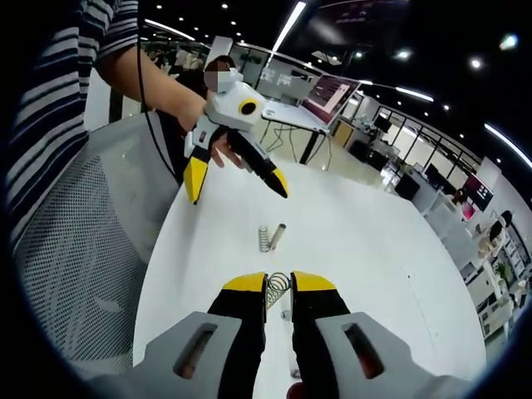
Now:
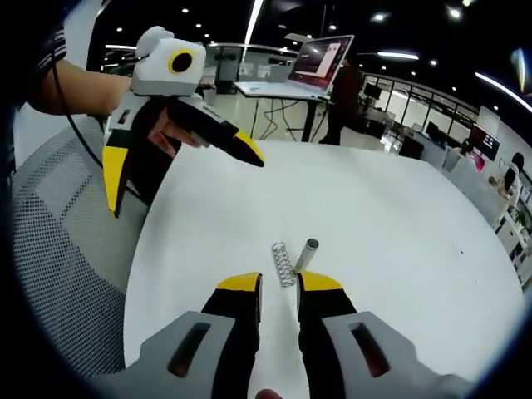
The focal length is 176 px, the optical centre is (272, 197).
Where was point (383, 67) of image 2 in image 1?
[398, 102]
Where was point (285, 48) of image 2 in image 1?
[309, 64]
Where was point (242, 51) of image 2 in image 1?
[268, 57]
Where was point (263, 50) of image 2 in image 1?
[288, 61]
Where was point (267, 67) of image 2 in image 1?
[288, 78]
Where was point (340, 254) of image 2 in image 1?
[300, 243]
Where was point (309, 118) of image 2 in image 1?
[311, 142]
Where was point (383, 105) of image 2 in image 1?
[390, 139]
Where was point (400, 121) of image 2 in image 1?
[403, 158]
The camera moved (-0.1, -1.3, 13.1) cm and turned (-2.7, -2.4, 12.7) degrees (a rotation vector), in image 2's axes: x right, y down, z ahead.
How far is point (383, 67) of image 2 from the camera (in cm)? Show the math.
Match in image 1: (398, 102)
Lens distortion: too large to triangulate
Depth ≈ 365.1 cm
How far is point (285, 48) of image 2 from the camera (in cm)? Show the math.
Match in image 1: (309, 64)
Lens distortion: too large to triangulate
Depth ≈ 413.4 cm
